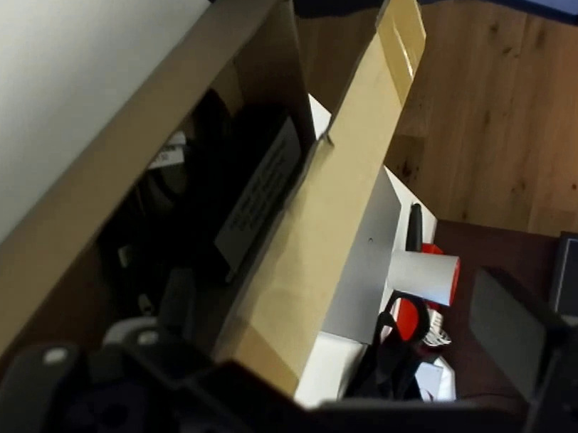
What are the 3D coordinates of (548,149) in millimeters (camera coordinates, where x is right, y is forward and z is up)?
(789, 1703, 204)

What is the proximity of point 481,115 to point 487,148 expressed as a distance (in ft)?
0.38

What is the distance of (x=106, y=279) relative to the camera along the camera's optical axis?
246 mm

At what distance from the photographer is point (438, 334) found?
1.32 m

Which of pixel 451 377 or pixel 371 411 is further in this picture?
pixel 451 377

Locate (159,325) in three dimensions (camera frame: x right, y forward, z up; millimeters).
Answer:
(-30, 117, -25)

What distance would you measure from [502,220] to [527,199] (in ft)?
0.31

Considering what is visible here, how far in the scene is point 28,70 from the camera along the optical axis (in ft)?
0.62

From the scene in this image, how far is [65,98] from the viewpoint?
0.683 feet

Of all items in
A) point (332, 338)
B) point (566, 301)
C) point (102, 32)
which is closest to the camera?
point (102, 32)

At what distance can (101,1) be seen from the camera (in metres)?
0.22

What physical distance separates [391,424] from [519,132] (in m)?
1.81

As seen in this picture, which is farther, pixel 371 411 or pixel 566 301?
pixel 566 301

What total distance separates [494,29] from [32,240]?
6.234 feet

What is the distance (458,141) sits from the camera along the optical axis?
5.877 feet

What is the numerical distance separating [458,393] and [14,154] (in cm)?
136.2

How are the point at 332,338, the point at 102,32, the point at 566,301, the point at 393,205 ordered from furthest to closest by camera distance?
the point at 566,301 > the point at 393,205 > the point at 332,338 > the point at 102,32

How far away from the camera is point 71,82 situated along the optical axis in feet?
0.69

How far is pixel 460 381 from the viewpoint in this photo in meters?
1.36

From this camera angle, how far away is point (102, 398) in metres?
0.11

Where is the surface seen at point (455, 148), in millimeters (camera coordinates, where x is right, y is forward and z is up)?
(542, 1788, 221)

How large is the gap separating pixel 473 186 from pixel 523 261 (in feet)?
1.45
